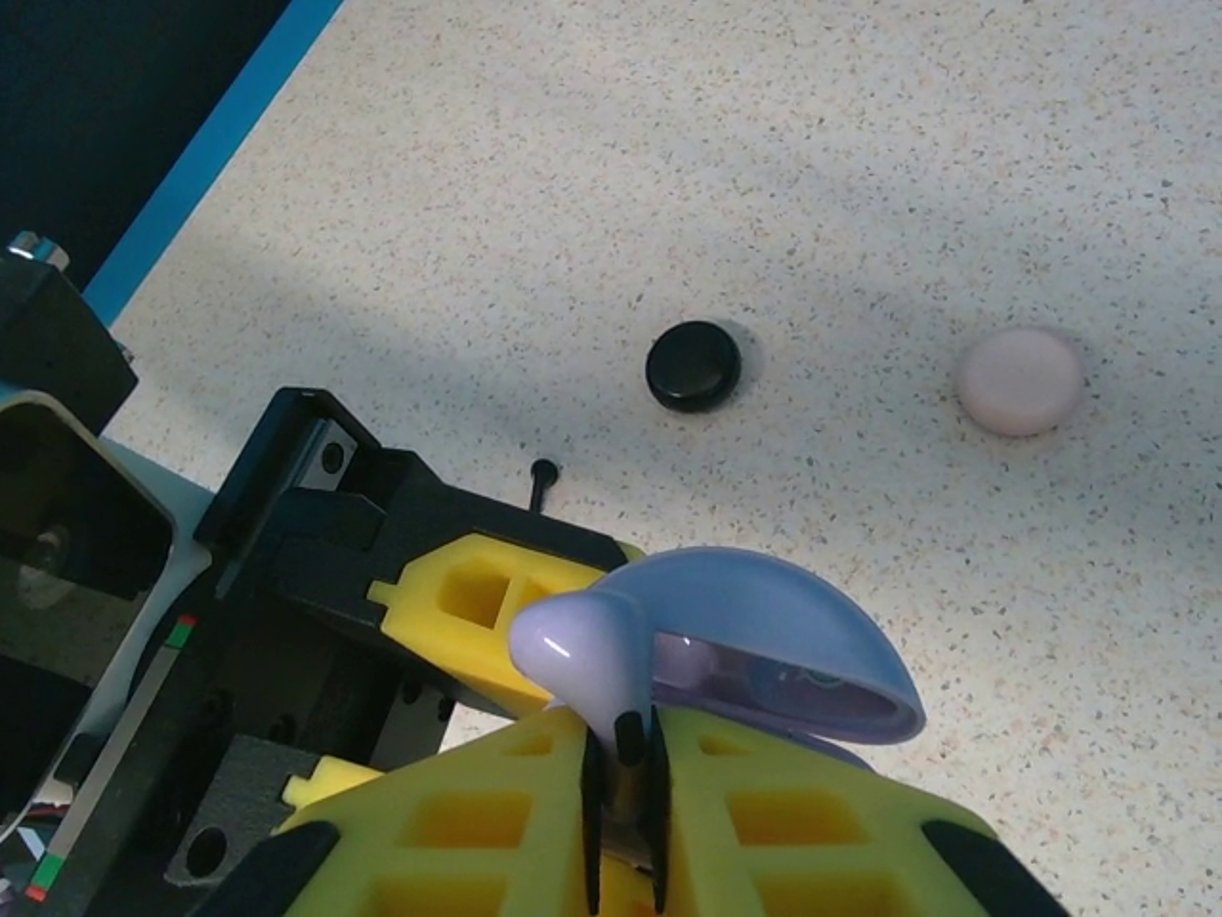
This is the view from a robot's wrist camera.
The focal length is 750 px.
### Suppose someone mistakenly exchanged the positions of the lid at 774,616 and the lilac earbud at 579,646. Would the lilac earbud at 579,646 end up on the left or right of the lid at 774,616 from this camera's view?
Right.

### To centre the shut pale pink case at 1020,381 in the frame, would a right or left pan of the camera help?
Right.

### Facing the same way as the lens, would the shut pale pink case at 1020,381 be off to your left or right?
Right.

